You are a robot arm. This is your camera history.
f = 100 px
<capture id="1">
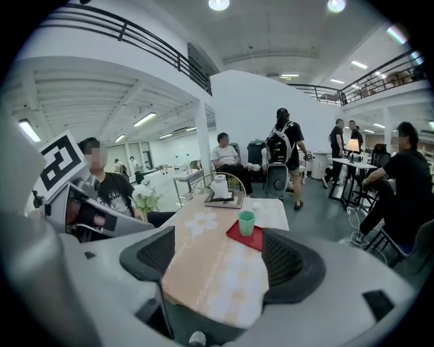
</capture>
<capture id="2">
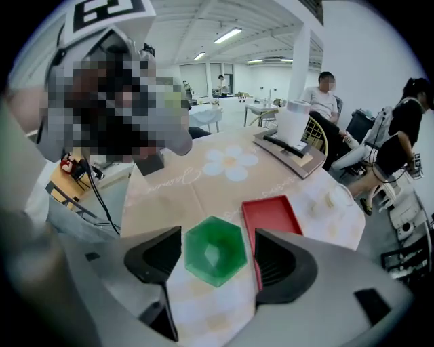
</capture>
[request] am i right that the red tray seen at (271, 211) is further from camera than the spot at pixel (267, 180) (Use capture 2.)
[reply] No.
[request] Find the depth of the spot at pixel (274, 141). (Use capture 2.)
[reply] 0.31 meters.
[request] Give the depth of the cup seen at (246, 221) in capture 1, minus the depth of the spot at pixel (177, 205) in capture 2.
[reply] 0.12 meters.
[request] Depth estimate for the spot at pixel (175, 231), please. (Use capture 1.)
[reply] 0.45 meters.
